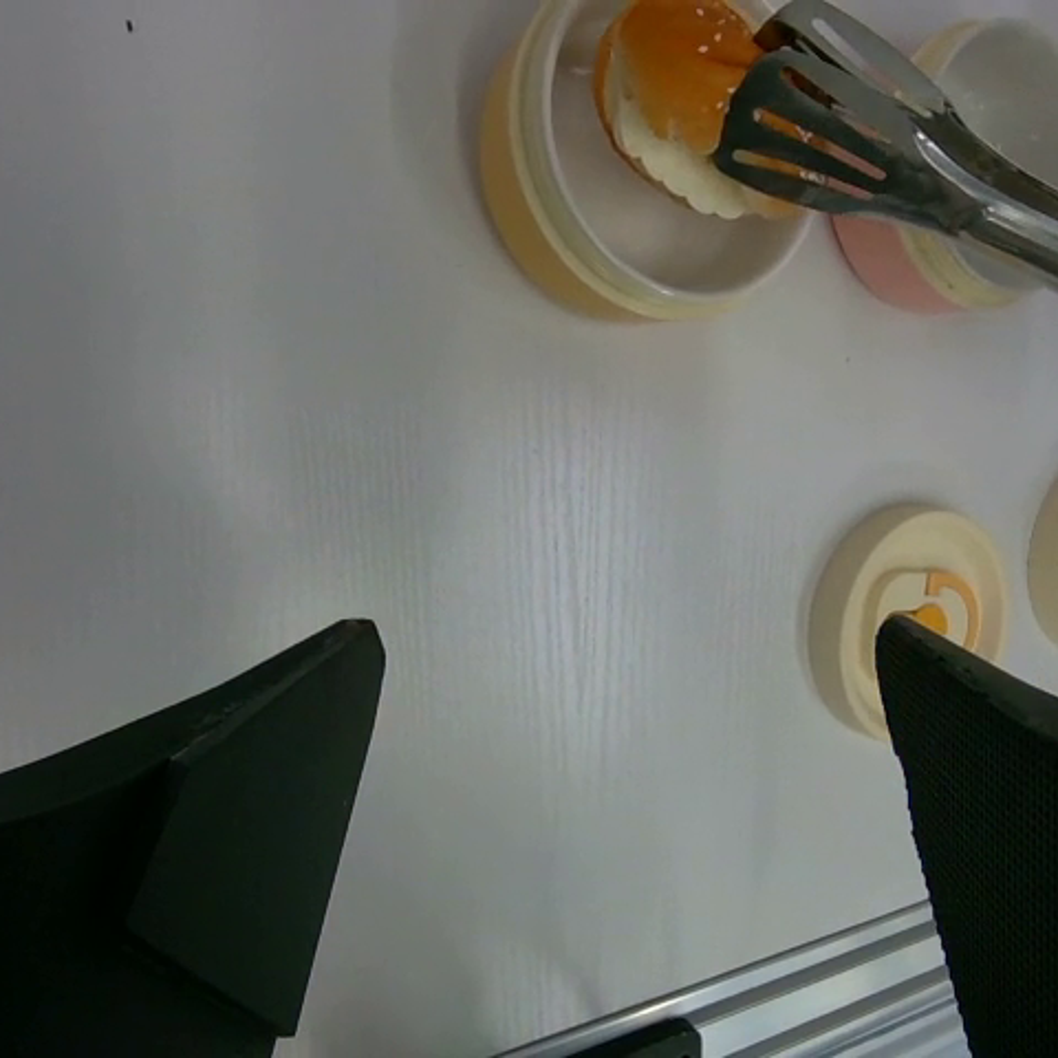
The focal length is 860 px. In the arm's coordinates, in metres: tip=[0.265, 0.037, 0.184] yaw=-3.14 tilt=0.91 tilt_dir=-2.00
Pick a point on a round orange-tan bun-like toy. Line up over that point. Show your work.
Round orange-tan bun-like toy: pixel (660, 89)
Going straight down, the gripper lands at: (394, 555)
Gap right in the image ~ 0.059 m
Gap up in the image ~ 0.138 m
Image right, in the arm's axes = (cos(yaw), sin(yaw)) = (cos(-3.14), sin(-3.14)) = (-1.000, -0.002)
Image up, in the arm's axes = (-sin(yaw), cos(yaw)) = (0.002, -1.000)
Move = gap right * image right + gap up * image up = 0.059 * (-1.000, -0.002) + 0.138 * (0.002, -1.000) = (-0.059, -0.138) m
New position = tip + move = (0.265, 0.037) + (-0.059, -0.138) = (0.206, -0.101) m
Distance to move = sqrt((-0.059)**2 + (-0.138)**2) = 0.150 m
Lined up already (within 0.02 m)? 0.150 >= 0.02, so no
